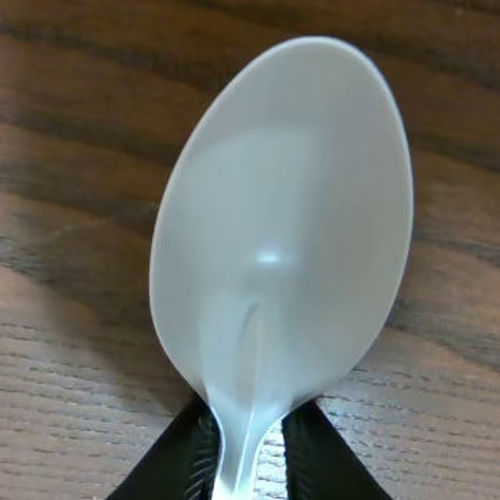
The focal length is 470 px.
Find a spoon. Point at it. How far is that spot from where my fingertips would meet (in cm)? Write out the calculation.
Where the fingertips would meet: pixel (240, 422), depth: about 9.5 cm
Spoon: pixel (280, 240), depth: about 7.1 cm
Forward = object depth - fingertip depth = 7.1 - 9.5 = -2.4 cm
Right of the fingertips: about 0.6 cm
Down from the fingertips: about -3.6 cm
Straight-line distance = sqrt(forward^2 + right^2 + down^2) = sqrt((-2.4)^2 + 0.6^2 + (-3.6)^2) = 4.4 cm
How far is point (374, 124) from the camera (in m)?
0.07
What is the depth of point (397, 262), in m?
0.08
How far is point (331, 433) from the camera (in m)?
0.07
